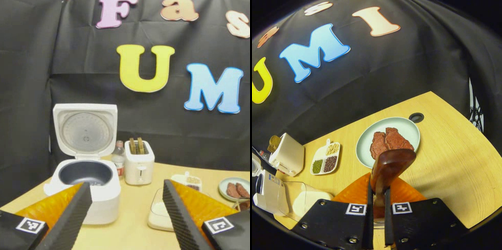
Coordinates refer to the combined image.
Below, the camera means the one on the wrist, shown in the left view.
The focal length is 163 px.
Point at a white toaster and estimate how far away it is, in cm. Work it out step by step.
Location: (139, 166)
Edge pixels: (124, 161), (154, 161)
Apparent span = 154 - 124 = 30 px
True span ≈ 14.3 cm
Distance = focal length * true span / apparent span = 163 * 14.3 / 30 = 77.7 cm
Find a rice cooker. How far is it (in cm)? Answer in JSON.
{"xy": [104, 198], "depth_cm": 41.0}
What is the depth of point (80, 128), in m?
0.65
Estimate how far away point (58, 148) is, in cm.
120.6
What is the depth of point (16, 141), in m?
0.88
